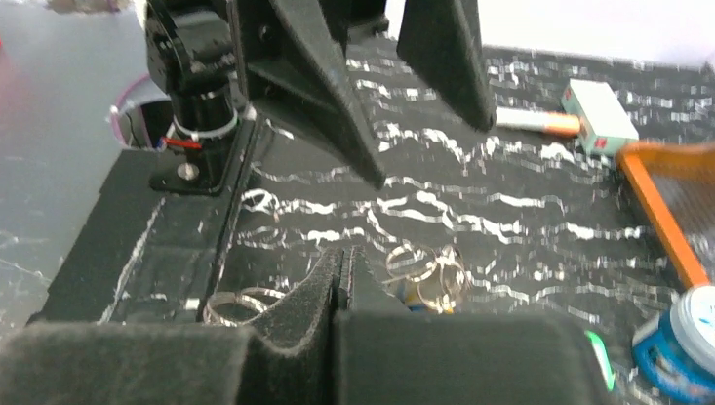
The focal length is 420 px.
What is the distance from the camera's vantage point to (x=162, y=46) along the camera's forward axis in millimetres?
362

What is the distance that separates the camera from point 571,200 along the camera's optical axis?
455 millimetres

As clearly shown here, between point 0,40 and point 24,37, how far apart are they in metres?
0.03

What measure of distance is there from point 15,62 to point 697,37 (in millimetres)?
1022

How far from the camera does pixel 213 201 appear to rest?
1.351 ft

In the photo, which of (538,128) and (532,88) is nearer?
(538,128)

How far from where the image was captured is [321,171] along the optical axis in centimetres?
45.2

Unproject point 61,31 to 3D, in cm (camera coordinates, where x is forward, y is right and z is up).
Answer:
(59.2, -41.1, 23.7)

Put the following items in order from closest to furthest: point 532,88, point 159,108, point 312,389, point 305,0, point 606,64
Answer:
point 312,389 < point 305,0 < point 159,108 < point 532,88 < point 606,64

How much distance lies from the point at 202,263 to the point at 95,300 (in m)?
0.08

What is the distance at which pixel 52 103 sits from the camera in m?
0.49

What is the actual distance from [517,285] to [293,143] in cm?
27.6

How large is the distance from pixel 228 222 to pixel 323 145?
9.26 inches

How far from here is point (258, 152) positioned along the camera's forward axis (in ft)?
1.52

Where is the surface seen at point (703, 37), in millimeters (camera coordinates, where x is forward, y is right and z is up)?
(695, 585, 278)

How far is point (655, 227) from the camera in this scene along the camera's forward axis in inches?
16.43

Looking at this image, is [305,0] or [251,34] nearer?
[305,0]

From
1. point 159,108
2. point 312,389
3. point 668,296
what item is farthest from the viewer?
point 159,108

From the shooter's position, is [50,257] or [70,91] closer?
[50,257]

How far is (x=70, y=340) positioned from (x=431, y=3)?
0.20 metres

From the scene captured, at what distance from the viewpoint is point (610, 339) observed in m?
0.35

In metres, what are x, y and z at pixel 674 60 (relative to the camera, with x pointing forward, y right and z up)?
(0.725, 0.557, 0.249)

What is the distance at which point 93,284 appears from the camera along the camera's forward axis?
0.34 metres
